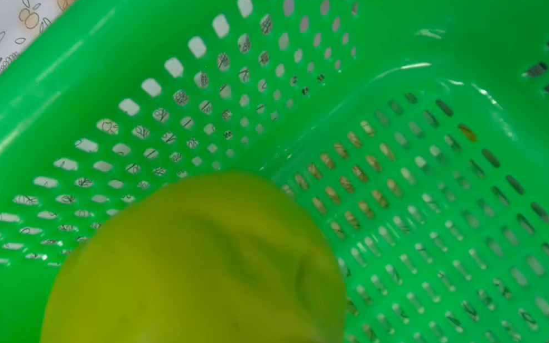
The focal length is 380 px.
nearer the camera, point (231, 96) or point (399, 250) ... point (231, 96)
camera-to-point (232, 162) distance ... 14.4 cm
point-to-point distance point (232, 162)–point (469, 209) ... 8.7 cm
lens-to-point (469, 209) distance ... 15.5 cm
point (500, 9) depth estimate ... 13.6 cm
